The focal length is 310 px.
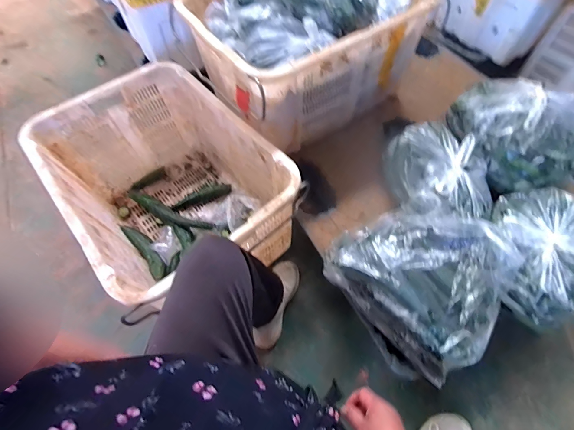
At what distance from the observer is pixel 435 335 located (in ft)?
2.01

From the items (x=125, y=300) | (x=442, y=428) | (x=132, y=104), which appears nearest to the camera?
(x=125, y=300)

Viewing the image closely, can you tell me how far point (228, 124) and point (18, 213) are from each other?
2.720ft

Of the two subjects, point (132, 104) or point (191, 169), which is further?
point (191, 169)

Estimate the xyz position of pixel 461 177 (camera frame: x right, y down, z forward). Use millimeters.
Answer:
(471, -99, 809)

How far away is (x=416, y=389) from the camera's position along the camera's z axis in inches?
32.95

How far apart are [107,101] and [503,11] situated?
4.875ft

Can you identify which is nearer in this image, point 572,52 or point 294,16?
point 294,16

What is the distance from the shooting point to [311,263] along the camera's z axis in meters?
0.93

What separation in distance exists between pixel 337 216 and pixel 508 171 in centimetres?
48.7

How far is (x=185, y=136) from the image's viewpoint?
4.010 feet

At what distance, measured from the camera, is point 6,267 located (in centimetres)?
101.2

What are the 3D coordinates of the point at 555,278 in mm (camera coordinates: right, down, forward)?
(594, 140, 651)

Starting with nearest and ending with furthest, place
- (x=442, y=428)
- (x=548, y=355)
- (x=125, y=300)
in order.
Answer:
1. (x=125, y=300)
2. (x=442, y=428)
3. (x=548, y=355)

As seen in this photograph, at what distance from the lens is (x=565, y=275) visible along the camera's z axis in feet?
2.12

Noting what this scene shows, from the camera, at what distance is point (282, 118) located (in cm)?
85.6

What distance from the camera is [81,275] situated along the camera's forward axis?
104.0 cm

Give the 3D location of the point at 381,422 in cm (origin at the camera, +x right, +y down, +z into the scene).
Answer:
(13.5, 29.3, 43.3)

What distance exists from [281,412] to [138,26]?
1389mm

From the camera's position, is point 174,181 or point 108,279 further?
point 174,181

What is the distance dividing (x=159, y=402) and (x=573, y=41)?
1.71m

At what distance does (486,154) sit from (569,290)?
0.39 metres

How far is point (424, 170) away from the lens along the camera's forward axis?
32.07 inches
